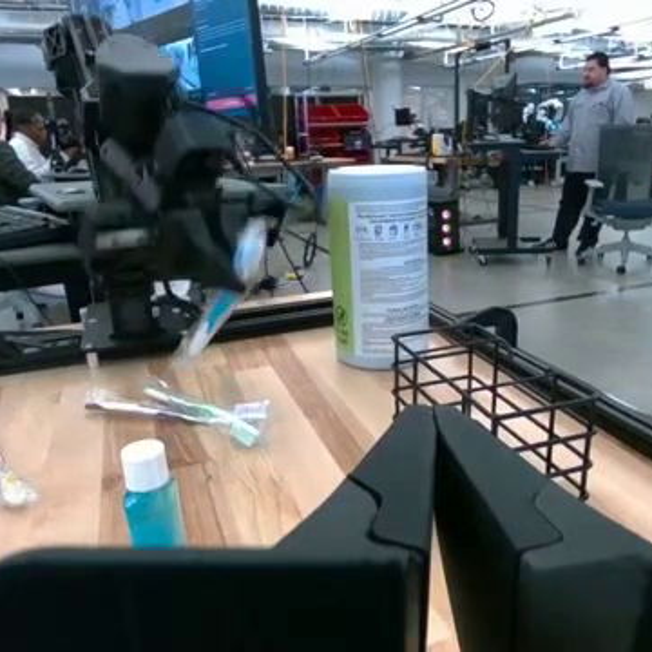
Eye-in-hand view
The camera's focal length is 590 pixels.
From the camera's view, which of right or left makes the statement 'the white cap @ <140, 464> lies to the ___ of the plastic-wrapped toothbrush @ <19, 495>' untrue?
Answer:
left
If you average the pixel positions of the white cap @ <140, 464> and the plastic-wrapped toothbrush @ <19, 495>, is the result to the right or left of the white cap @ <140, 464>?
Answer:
left
